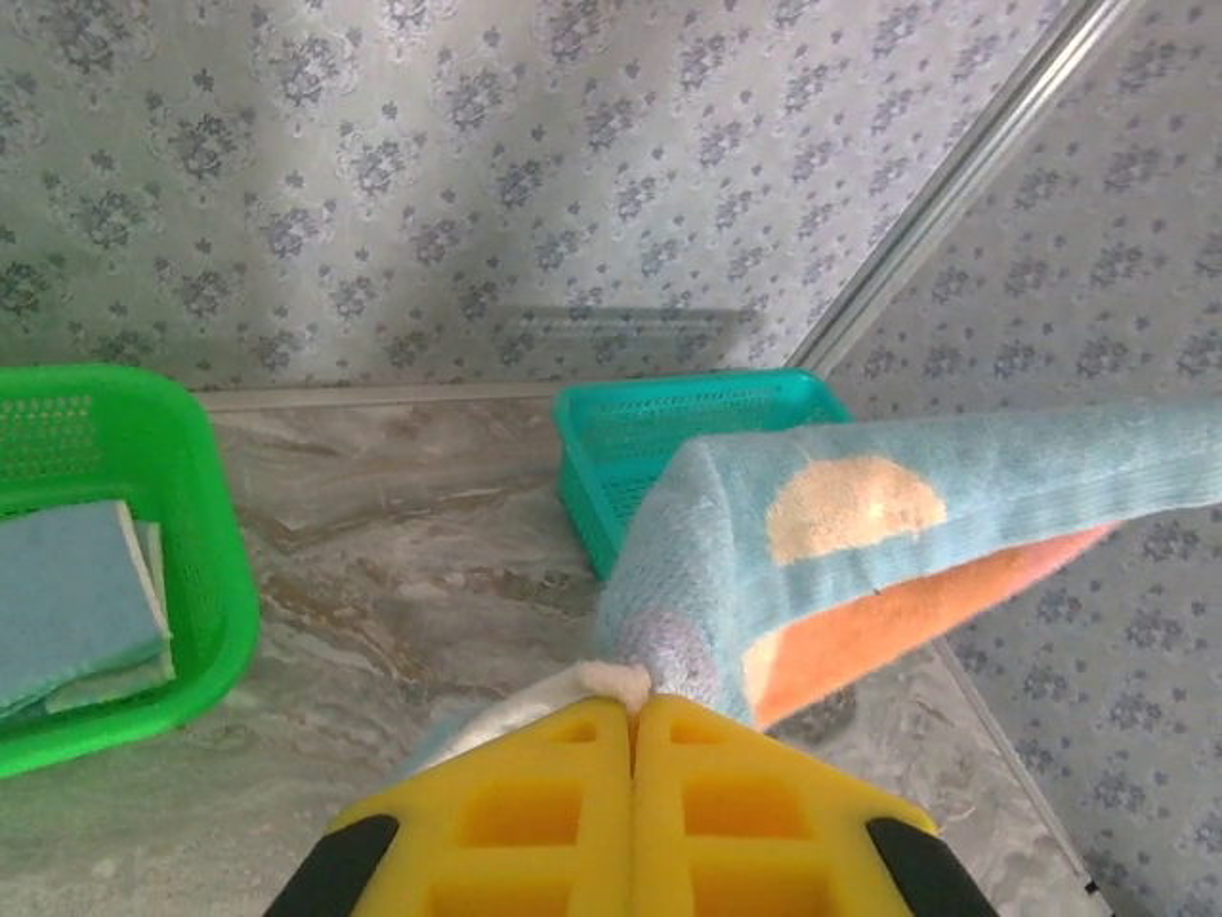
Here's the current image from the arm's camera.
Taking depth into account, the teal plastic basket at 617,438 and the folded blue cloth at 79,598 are 44.9 cm apart.
